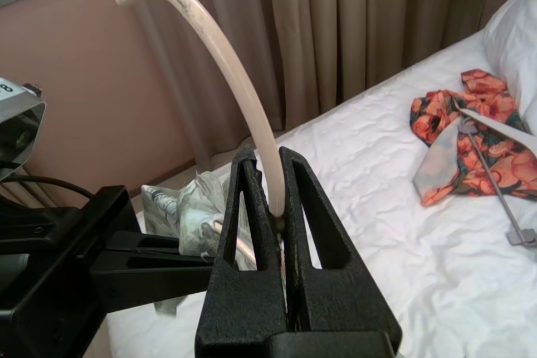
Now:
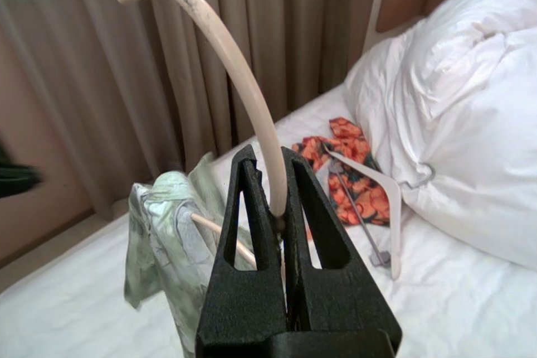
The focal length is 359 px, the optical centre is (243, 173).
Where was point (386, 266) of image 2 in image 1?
[530, 246]
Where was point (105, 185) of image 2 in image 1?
[205, 139]
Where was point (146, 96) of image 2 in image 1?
[250, 49]
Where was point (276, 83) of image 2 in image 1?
[392, 36]
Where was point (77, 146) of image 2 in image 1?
[182, 98]
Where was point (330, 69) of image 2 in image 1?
[459, 19]
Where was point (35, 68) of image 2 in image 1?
[148, 17]
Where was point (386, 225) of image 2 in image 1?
[533, 198]
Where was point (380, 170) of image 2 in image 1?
[530, 131]
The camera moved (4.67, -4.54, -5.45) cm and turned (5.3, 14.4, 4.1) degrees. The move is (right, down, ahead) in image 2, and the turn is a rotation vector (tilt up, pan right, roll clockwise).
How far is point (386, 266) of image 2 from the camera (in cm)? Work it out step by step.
In image 1: (530, 246)
Lens distortion: too large to triangulate
Depth ≈ 89.6 cm
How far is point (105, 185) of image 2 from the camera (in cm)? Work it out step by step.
In image 1: (205, 139)
Lens distortion: small
Corrected for the turn = (205, 139) rotated by (-5.3, -14.4, -4.1) degrees = (108, 178)
Parallax in y = 178 − 185 = -7 px, too small to triangulate
Depth ≈ 197.9 cm
